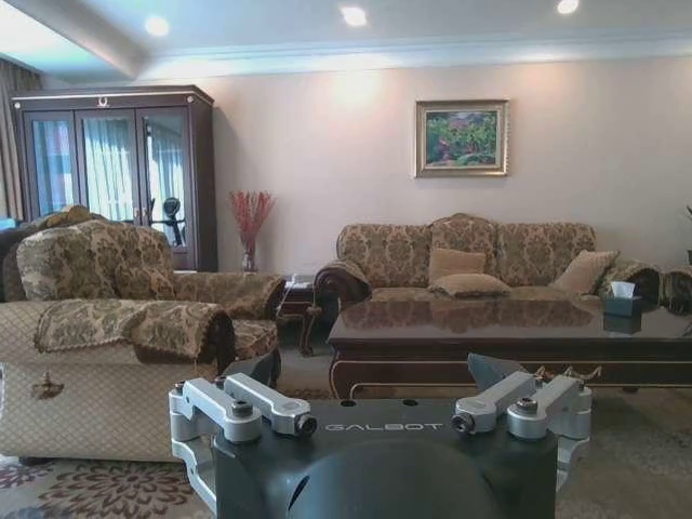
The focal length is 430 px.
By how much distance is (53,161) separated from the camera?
362.6cm

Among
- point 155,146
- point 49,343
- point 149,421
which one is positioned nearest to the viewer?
point 49,343

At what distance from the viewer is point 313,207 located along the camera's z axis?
385.4 cm

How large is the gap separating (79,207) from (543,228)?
3.213 m

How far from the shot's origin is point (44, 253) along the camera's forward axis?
1.614 m

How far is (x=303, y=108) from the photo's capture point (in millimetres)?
3791

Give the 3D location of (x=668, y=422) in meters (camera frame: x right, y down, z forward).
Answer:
(1.533, 0.750, 2.010)

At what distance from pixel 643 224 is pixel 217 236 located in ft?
12.373

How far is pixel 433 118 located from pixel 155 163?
239.6 centimetres

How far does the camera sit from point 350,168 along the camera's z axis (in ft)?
12.481

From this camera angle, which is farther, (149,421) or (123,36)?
(123,36)

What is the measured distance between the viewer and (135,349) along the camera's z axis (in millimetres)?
1465

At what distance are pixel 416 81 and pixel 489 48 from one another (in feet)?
2.199

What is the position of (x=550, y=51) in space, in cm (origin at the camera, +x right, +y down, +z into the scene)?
(173.4, -181.8, 359.1)

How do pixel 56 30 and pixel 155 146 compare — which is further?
pixel 155 146

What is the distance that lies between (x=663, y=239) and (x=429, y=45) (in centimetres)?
261.9

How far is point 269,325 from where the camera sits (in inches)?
87.22

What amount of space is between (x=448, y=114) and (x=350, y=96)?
2.839 ft

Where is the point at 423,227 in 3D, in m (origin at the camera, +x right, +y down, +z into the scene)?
(0.638, -0.313, 3.575)

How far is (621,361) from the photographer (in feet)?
5.425

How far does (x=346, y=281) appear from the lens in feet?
9.681

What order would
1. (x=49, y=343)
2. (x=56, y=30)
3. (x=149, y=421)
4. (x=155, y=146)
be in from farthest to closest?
(x=155, y=146), (x=56, y=30), (x=149, y=421), (x=49, y=343)
